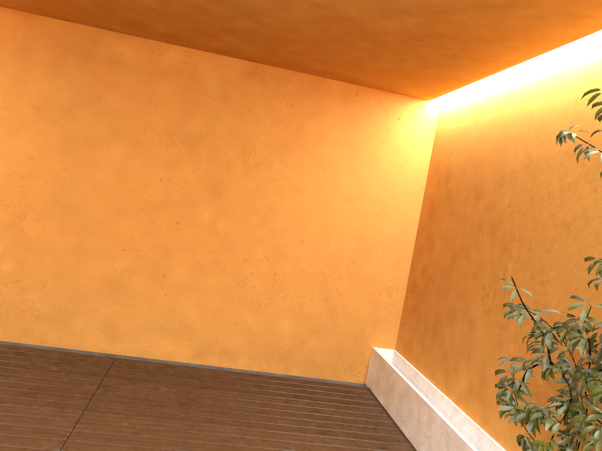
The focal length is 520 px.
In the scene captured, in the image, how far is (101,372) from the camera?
4478mm

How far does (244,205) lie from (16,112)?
7.30ft

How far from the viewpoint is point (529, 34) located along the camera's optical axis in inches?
125

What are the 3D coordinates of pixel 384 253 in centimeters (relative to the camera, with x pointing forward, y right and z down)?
(537, 86, 29)

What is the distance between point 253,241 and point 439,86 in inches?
89.4

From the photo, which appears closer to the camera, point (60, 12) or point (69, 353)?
point (60, 12)

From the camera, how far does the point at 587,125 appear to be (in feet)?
10.2

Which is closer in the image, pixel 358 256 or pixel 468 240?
pixel 468 240

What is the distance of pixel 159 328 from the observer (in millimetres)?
5057

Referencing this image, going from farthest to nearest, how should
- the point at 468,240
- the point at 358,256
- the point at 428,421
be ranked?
the point at 358,256, the point at 468,240, the point at 428,421

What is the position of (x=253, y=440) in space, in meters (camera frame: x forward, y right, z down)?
(3.73, -0.34, 1.54)

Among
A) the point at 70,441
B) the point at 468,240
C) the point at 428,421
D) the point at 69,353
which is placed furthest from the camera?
the point at 69,353

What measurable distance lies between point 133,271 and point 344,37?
2890 mm

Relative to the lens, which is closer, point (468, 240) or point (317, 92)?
point (468, 240)

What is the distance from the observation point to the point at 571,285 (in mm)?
3022

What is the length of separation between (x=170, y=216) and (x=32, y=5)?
7.01 ft

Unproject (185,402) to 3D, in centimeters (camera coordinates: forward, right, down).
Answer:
(417, -92, 142)

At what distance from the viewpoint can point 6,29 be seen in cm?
466

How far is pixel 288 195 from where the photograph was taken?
517cm

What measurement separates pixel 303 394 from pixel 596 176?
308 cm

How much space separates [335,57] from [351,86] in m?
0.84

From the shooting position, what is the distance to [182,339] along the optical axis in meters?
5.10

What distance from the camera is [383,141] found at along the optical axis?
528cm
